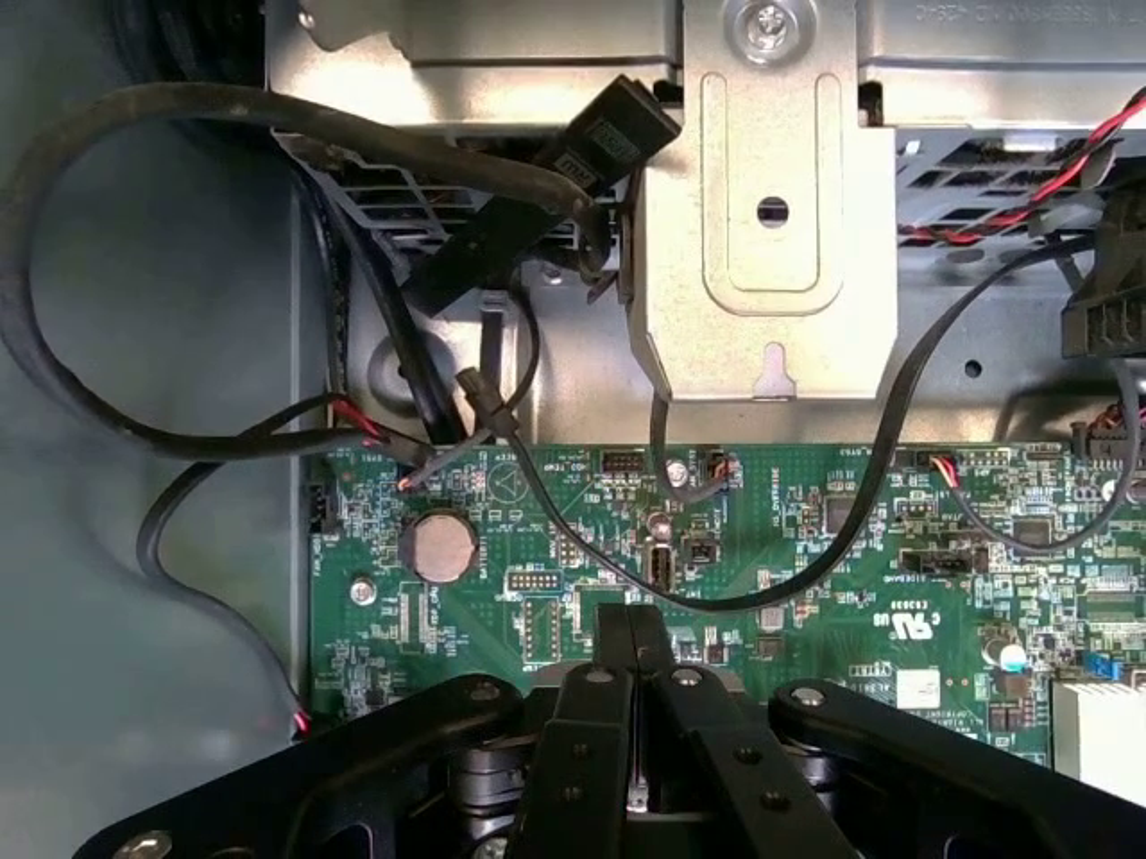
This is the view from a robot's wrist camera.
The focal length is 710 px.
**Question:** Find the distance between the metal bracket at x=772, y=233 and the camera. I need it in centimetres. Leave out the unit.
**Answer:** 13.2

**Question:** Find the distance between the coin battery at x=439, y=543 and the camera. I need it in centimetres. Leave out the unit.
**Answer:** 20.8

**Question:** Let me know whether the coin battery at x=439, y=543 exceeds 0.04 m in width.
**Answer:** Nope

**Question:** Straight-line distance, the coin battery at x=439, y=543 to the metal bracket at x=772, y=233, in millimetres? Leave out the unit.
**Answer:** 129

